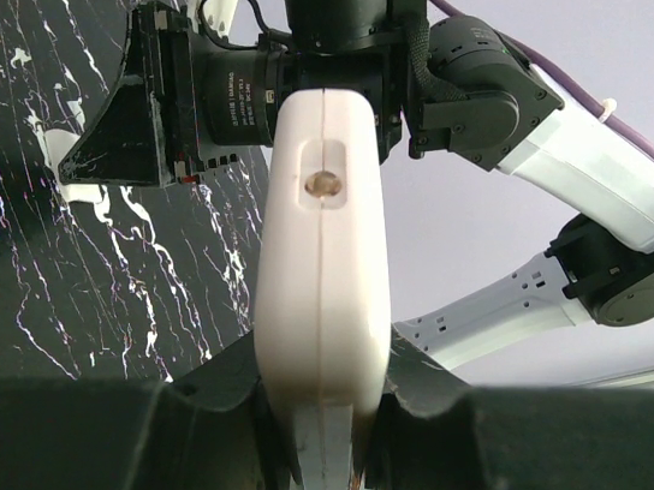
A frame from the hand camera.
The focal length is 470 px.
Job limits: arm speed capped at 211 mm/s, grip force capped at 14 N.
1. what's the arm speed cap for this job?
211 mm/s
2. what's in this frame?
A smooth white rounded object is held up close between dark gripper fingers, with a black and white robot arm and a dark veined surface behind it.
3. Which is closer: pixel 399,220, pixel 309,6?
Pixel 309,6.
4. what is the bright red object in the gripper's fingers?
The object in the fingers is white, not red, and looks like a smooth rounded casing with a small round spot near one end.
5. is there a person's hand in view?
No, none visible.
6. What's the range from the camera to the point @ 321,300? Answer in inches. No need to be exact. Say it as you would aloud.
Two inches.
